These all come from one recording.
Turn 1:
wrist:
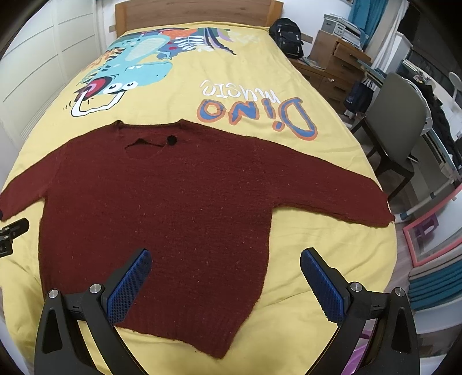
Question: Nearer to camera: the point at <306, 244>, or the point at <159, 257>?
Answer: Closer: the point at <159, 257>

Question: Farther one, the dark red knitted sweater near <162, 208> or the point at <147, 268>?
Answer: Looks like the dark red knitted sweater near <162, 208>.

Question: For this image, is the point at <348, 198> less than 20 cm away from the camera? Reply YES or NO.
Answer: NO

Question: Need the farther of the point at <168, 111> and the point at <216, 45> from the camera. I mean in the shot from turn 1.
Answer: The point at <216, 45>, by depth.

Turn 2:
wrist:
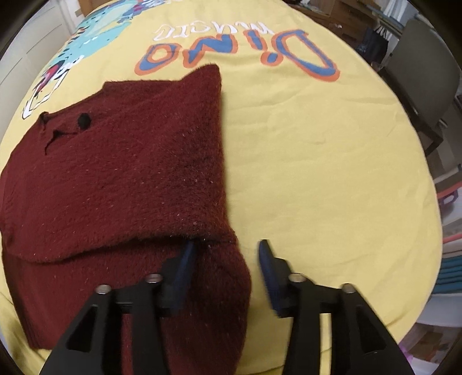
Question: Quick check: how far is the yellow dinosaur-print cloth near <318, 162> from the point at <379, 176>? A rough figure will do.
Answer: Roughly 10 cm in a straight line.

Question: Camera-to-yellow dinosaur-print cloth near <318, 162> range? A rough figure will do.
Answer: The camera is 16 cm from the yellow dinosaur-print cloth near <318, 162>.

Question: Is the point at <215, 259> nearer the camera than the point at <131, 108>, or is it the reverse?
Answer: Pretty sure it's the point at <215, 259>.

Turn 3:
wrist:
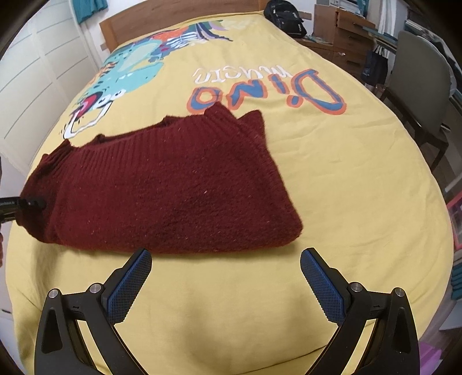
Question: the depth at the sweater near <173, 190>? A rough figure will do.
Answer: The depth is 21 cm.

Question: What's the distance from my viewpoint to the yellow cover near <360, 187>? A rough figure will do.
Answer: 21 cm from the camera.

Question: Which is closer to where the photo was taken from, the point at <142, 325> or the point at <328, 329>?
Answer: The point at <328, 329> is nearer the lens.

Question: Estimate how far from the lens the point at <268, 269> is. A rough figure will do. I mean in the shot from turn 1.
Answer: Depth: 27 cm.

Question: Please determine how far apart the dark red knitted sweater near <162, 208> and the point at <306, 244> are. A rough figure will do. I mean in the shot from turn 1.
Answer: They're about 27 cm apart.

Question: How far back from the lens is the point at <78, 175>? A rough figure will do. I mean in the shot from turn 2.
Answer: 14 cm.

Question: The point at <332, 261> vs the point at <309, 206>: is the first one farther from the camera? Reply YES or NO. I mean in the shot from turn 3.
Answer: NO

